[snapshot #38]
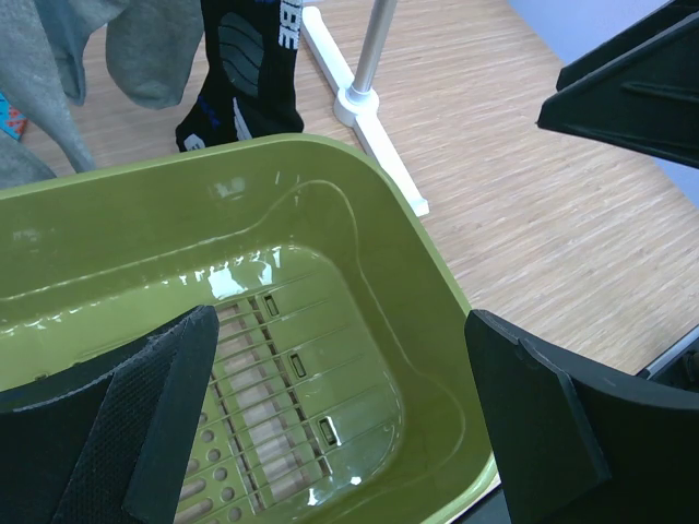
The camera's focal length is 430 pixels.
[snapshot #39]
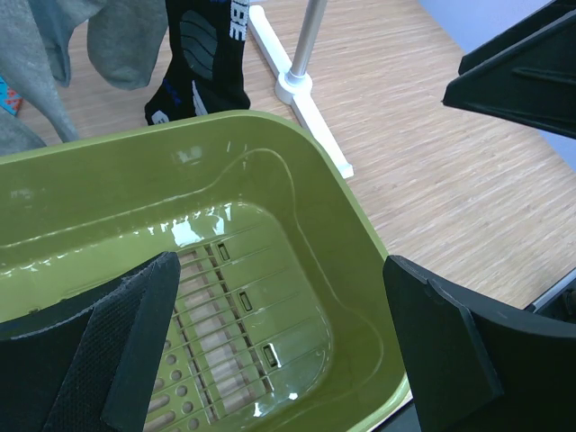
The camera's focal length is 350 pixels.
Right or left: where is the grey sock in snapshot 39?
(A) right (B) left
B
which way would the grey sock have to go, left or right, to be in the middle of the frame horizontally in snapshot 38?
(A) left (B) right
B
